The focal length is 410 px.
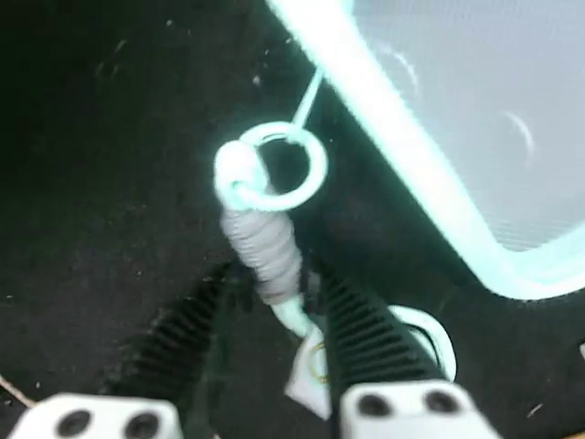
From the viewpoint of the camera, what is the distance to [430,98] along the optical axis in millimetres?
122

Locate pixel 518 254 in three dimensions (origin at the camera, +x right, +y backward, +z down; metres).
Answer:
(0.078, -0.141, 0.014)

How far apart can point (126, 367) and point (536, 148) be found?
128mm

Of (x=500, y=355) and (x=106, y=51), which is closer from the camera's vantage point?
(x=106, y=51)

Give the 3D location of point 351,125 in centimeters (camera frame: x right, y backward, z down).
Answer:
(2.0, -12.6, -2.7)

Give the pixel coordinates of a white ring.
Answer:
[275,165]

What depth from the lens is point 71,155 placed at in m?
0.130

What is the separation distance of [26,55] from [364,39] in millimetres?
95

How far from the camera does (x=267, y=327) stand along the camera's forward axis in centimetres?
15.6

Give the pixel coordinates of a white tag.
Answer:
[305, 380]

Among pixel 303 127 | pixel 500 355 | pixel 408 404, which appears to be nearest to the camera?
pixel 408 404

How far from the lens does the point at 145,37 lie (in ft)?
0.381

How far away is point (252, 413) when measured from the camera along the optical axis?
6.89 inches

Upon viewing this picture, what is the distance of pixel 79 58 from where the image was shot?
0.118 meters

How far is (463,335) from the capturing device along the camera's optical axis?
0.159 meters

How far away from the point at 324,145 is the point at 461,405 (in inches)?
3.14

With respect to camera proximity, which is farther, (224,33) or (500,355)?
(500,355)

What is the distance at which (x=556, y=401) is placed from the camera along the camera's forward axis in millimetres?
172
